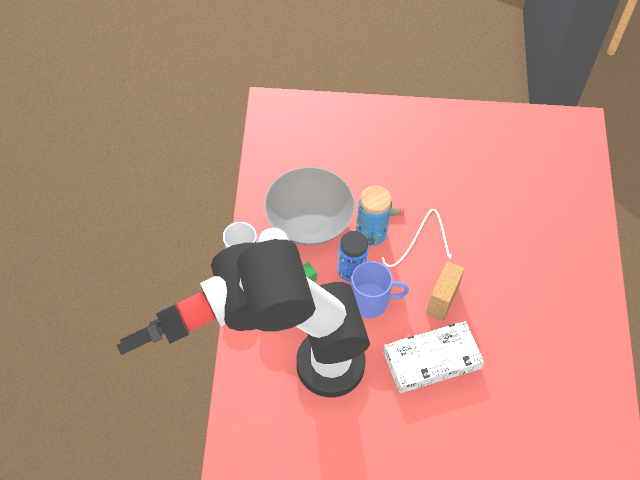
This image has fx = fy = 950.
Q1. Width of the box at pixel (433,356) please. Give it in meters. A rough figure will do.
A1. 0.1 meters.

Q2. What's the physical length of the box at pixel (433,356)?
[A] 0.3 meters
[B] 0.2 meters
A2. [B]

Q3. distance from camera to the box at pixel (433,356)?
[A] 1.2 meters
[B] 1.9 meters
[C] 0.7 meters
A3. [B]

